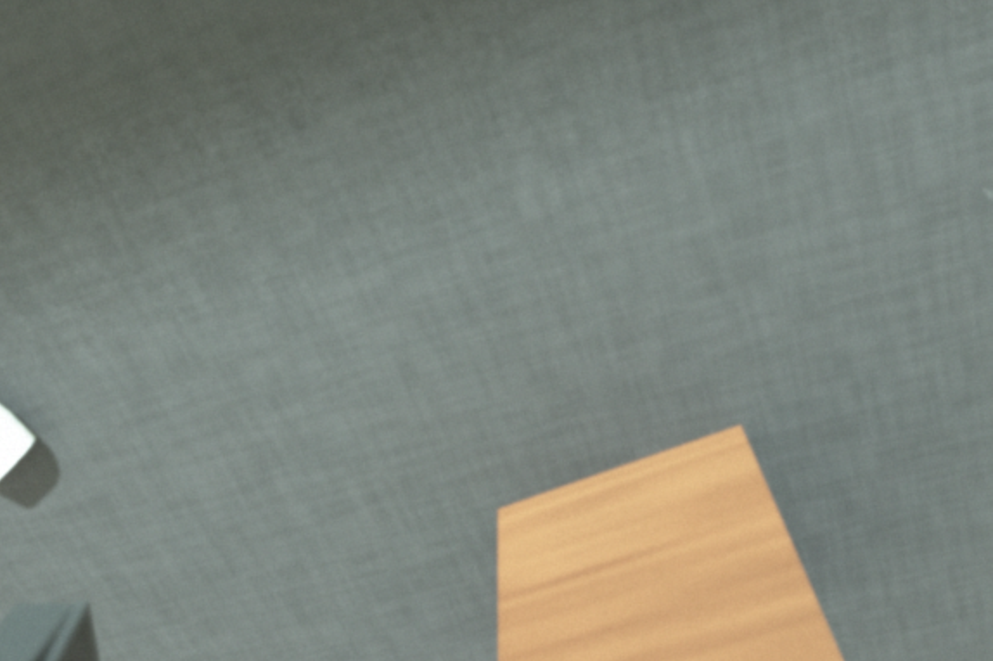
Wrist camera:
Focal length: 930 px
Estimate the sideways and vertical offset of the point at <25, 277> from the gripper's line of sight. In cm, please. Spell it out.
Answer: Left: nine centimetres and up: two centimetres
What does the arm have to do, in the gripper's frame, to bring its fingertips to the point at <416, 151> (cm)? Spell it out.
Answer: Left: two centimetres, up: four centimetres and forward: six centimetres
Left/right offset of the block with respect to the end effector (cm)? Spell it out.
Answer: Right: one centimetre
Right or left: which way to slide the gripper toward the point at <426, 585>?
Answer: Left
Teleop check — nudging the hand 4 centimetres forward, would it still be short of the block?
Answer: No
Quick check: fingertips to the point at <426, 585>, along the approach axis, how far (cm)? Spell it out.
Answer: Seven centimetres
